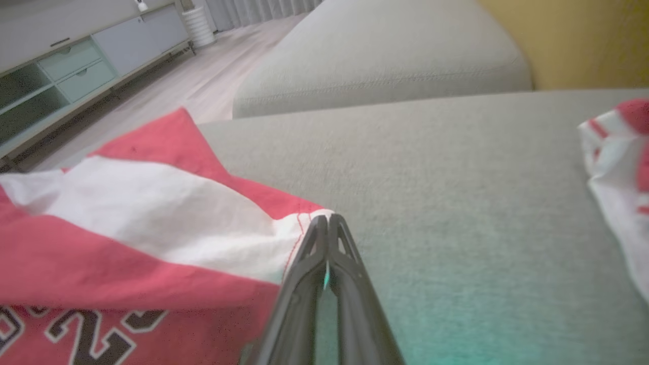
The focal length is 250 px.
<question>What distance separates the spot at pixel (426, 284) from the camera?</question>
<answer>Looks like 0.12 m.</answer>
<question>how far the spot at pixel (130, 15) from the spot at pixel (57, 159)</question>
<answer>Roughly 1.36 m.</answer>
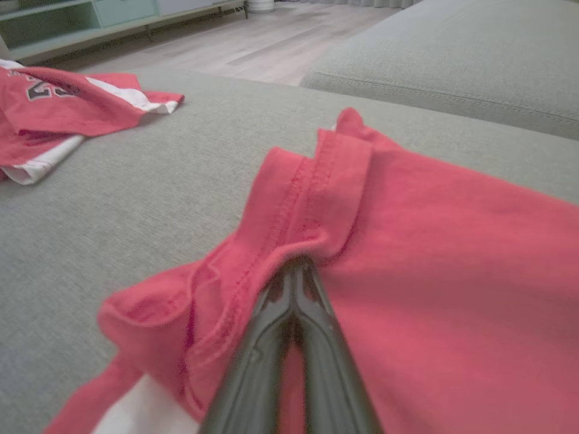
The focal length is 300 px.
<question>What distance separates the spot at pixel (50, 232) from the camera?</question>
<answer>Looks like 0.16 m.</answer>
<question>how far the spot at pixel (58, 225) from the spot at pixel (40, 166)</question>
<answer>Roughly 0.07 m.</answer>
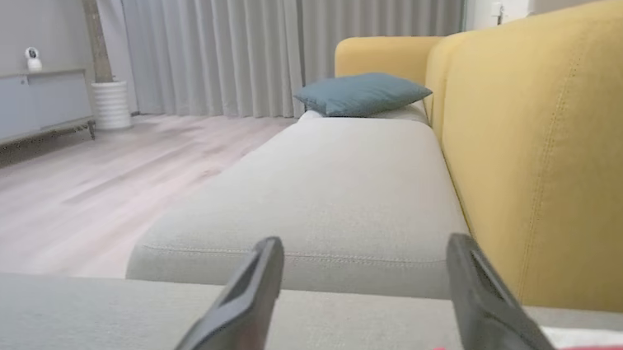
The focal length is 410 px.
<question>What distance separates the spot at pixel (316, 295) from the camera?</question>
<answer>Looks like 0.44 m.</answer>
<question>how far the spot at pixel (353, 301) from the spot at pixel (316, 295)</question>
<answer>Roughly 0.04 m.</answer>
